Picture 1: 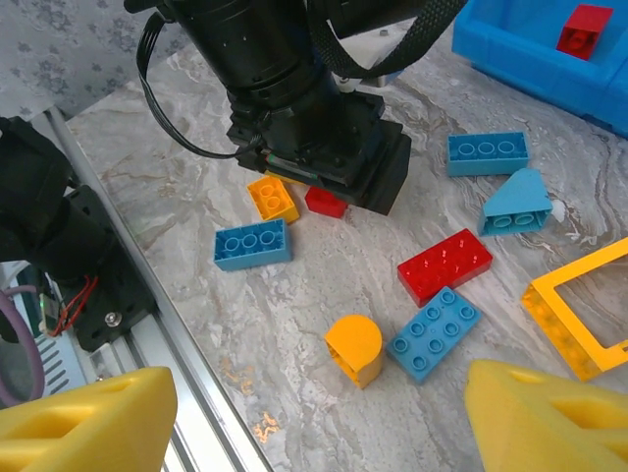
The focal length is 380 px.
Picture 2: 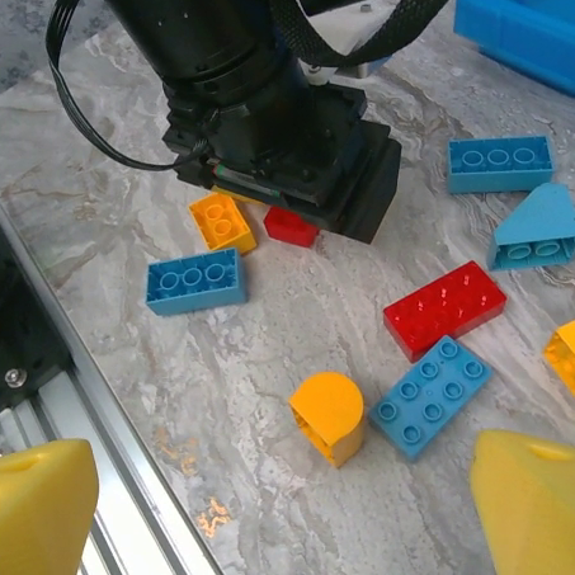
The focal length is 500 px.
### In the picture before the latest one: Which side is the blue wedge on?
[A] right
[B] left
A

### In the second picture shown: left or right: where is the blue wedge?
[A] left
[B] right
B

